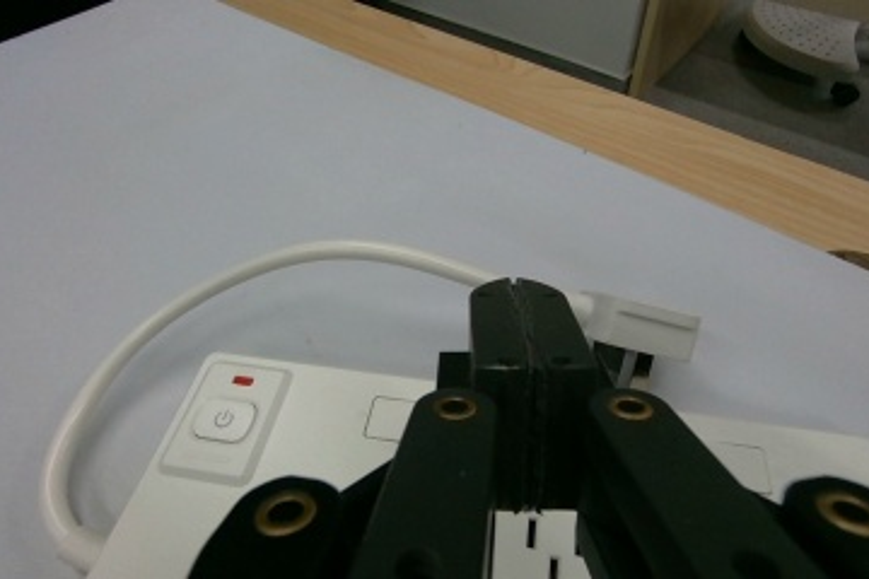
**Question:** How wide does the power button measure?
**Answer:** 12 mm

